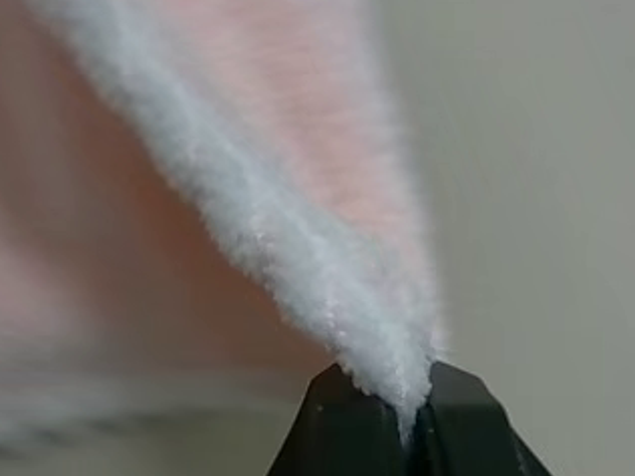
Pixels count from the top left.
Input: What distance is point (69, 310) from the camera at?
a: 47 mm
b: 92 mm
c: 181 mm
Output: b
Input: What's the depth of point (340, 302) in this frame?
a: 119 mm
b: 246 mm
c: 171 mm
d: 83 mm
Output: d
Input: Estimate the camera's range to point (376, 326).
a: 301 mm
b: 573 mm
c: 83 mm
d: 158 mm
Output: c
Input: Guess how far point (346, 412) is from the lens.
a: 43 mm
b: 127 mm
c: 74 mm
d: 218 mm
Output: c
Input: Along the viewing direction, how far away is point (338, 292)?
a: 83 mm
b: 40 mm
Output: a
